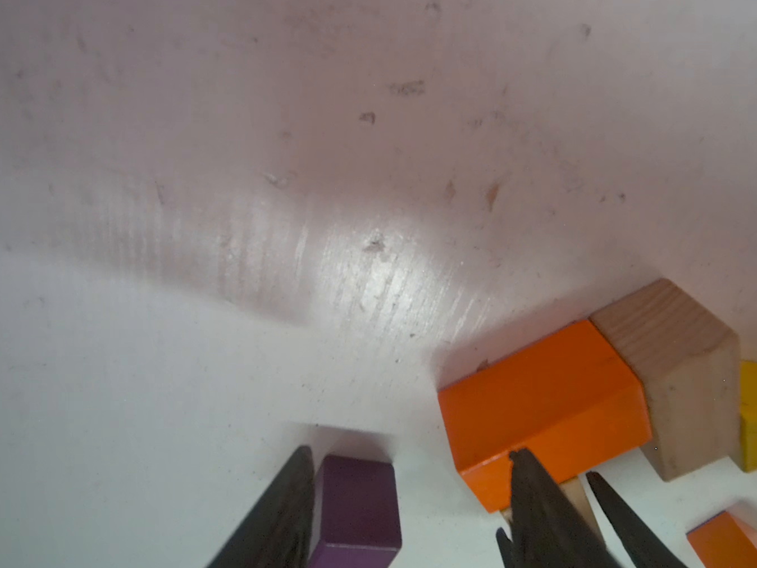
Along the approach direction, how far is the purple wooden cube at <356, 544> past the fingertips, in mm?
9 mm
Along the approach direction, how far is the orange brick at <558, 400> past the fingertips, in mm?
21 mm
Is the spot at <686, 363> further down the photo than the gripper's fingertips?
no
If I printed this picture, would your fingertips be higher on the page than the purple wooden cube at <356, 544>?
yes
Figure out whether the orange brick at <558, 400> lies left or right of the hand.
right
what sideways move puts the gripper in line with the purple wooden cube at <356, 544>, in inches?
left 0.7 in
